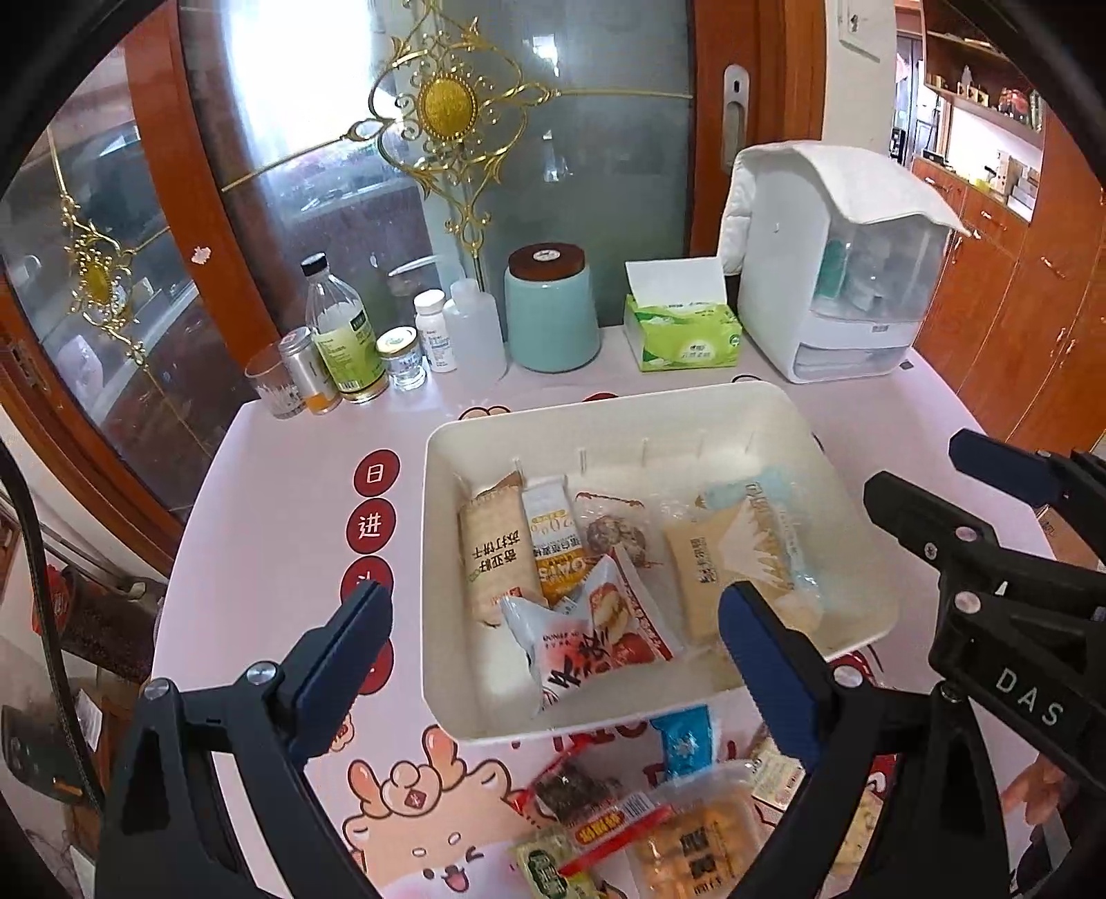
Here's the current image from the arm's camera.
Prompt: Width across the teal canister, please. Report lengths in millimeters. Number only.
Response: 99

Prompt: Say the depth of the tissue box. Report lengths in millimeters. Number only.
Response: 453

